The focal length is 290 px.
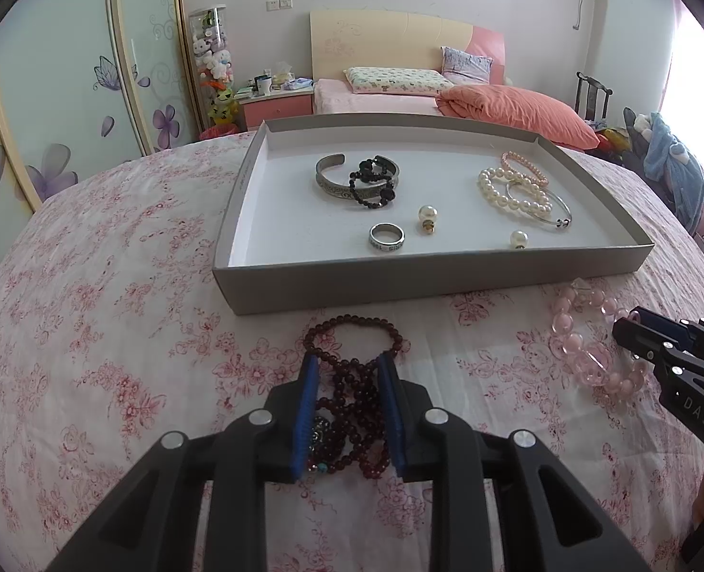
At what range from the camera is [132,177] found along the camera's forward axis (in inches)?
10.52

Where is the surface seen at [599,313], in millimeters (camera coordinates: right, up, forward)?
(167, -17, 145)

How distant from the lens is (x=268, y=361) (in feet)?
0.421

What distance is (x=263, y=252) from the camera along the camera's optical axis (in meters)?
0.171

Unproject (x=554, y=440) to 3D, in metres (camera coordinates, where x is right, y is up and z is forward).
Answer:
(0.095, -0.071, 0.099)

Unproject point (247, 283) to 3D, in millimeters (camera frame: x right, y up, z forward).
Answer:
(-46, 1, 124)

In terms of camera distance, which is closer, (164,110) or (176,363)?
(176,363)

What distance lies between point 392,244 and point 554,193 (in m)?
0.196

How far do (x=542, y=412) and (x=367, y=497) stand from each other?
89 mm

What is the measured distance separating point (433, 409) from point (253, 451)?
0.051m

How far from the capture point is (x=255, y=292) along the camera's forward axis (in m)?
0.130

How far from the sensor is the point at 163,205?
0.707 ft

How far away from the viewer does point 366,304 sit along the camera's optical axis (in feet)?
0.487

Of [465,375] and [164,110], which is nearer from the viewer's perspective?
[465,375]

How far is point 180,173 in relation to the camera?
25.5 centimetres

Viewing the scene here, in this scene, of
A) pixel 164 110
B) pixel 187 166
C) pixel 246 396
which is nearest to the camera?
pixel 246 396

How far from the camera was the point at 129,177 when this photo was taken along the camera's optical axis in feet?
0.882

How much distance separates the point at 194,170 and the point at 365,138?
7.03 inches

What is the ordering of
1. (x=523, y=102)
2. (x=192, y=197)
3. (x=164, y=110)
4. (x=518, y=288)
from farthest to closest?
(x=164, y=110) > (x=523, y=102) > (x=192, y=197) > (x=518, y=288)

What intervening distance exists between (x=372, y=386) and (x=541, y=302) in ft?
0.375

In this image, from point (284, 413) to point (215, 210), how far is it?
0.180 meters

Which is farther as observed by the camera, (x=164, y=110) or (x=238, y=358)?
(x=164, y=110)

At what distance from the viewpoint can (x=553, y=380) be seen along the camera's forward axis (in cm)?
11.9
